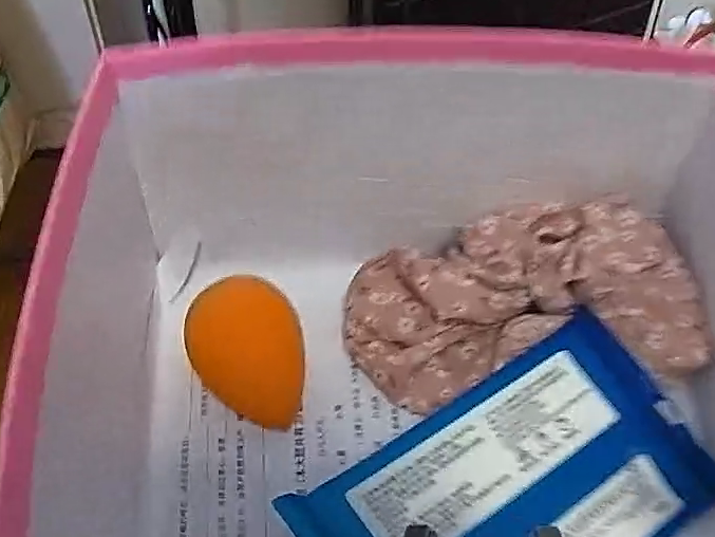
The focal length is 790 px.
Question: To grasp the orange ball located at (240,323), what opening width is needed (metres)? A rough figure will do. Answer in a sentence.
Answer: The real-world width of the orange ball located at (240,323) is close to 0.04 metres.

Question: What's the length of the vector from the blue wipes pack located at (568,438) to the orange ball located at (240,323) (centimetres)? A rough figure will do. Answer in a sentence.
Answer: In the real scene, the blue wipes pack located at (568,438) and the orange ball located at (240,323) are separated by 11 centimetres, point to point.

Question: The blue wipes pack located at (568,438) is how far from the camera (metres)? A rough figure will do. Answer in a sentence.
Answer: The blue wipes pack located at (568,438) sits 0.25 metres from the camera.

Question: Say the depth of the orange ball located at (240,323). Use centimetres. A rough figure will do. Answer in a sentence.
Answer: The distance between the lens and the orange ball located at (240,323) is 25 centimetres.

